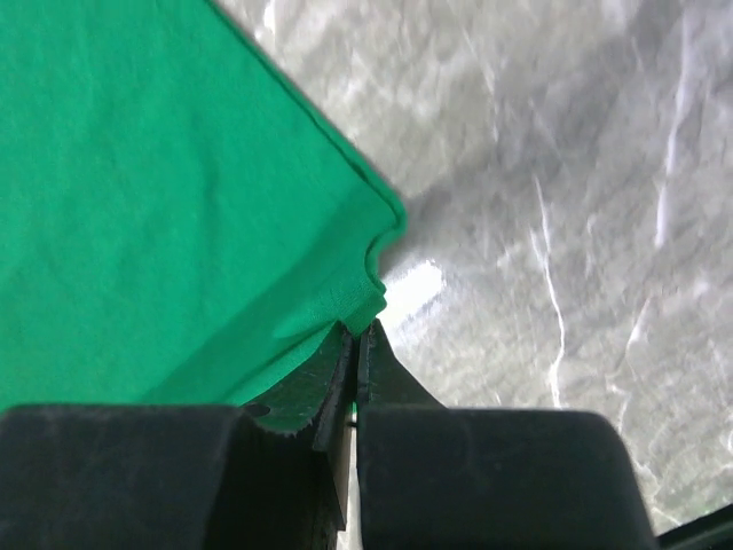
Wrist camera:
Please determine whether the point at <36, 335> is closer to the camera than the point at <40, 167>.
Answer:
No
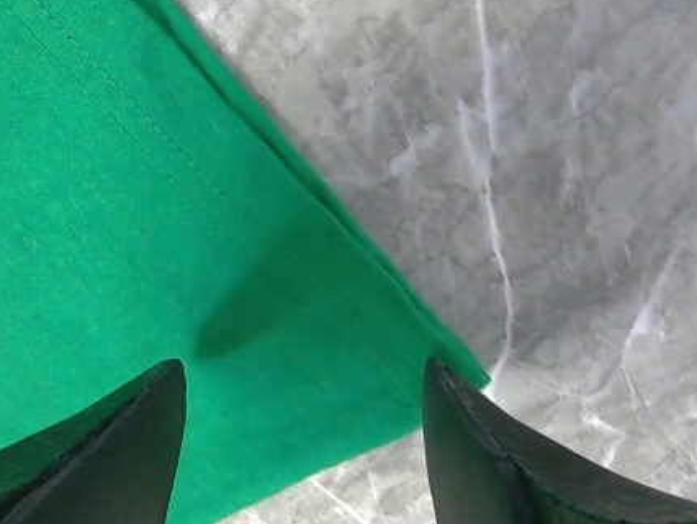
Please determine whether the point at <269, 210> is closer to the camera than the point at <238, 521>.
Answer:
Yes
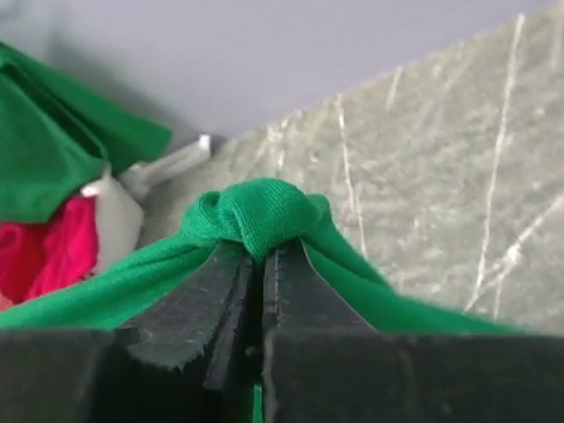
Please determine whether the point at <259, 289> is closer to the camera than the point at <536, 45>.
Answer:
Yes
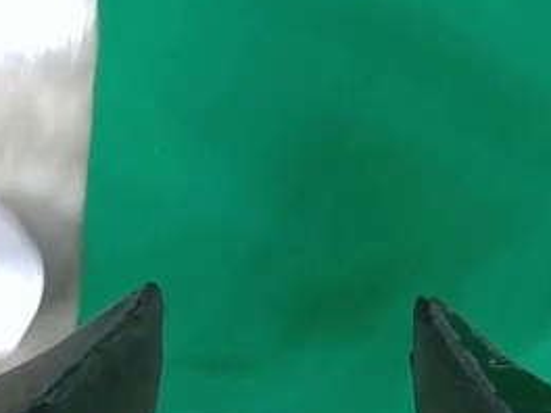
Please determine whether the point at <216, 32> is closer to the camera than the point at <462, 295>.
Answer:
Yes
